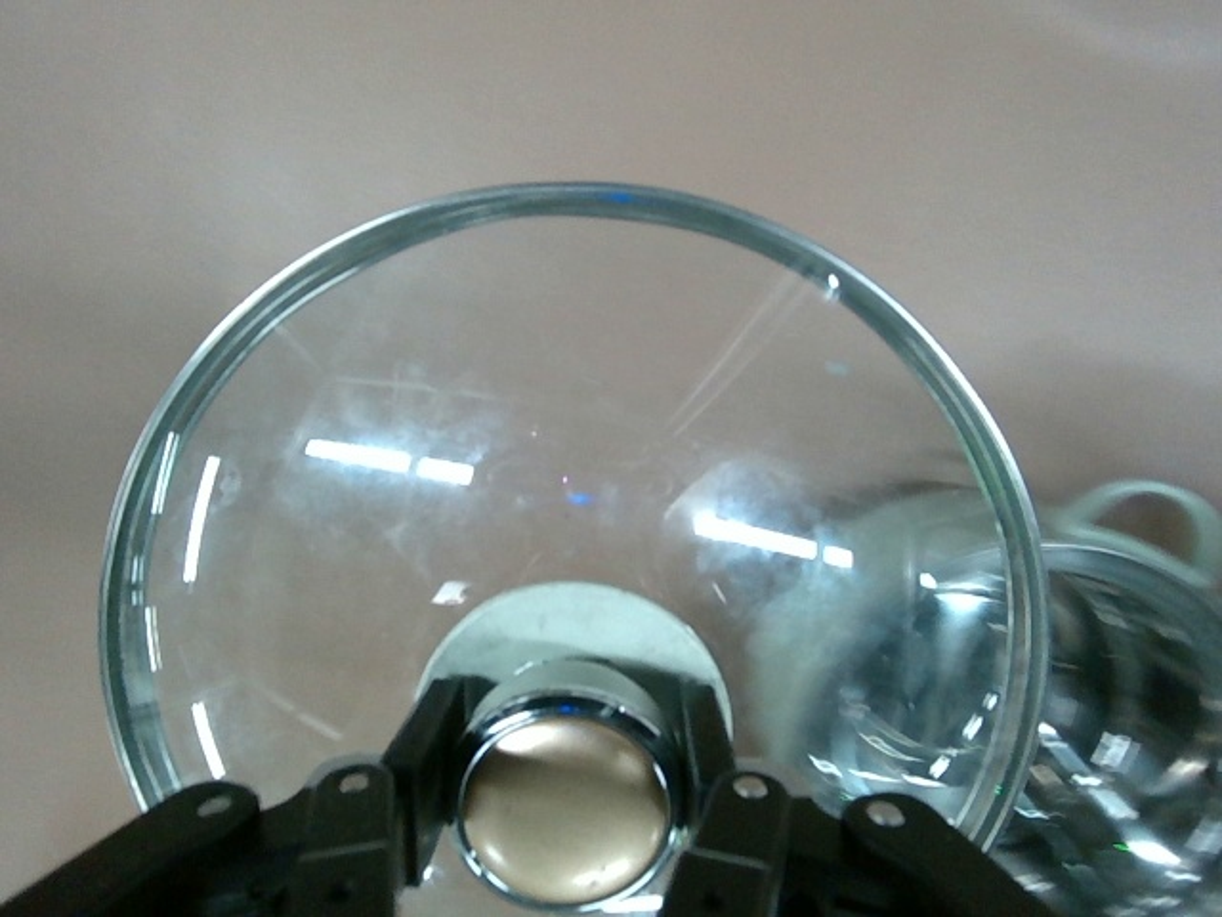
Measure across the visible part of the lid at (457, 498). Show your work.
Actual size ≈ 23.3 cm
Endpoints: (124, 484), (1032, 523)
Size in pixels = √((1032 - 124)² + (523 - 484)²) = 909 px
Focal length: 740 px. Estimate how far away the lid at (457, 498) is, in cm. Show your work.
Depth = focal length × actual size / size in pixels = 740 × 23.3 / 909 = 19.0 cm
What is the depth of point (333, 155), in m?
0.47
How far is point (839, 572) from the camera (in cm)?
23.4
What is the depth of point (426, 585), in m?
0.21
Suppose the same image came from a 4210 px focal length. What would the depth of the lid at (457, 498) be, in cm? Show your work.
Depth = focal length × actual size / size in pixels = 4210 × 23.3 / 909 = 107.9 cm
